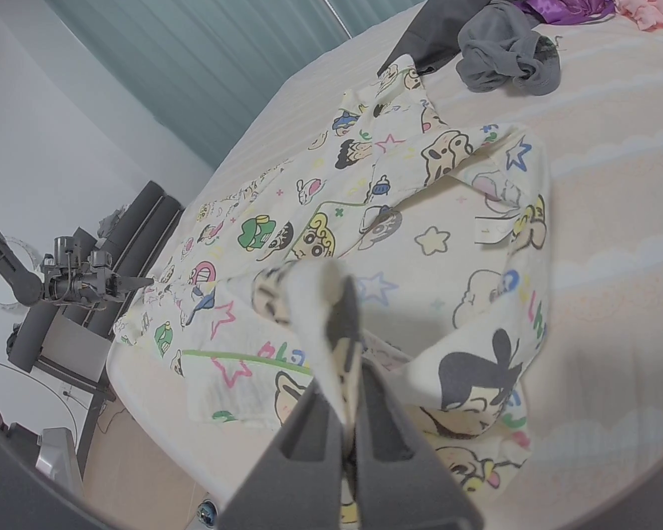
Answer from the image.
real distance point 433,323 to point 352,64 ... 71 centimeters
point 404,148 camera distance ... 19 centimeters
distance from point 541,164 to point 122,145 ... 238 centimeters
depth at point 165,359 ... 27 centimeters
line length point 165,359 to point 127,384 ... 16 centimeters
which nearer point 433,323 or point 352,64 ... point 433,323
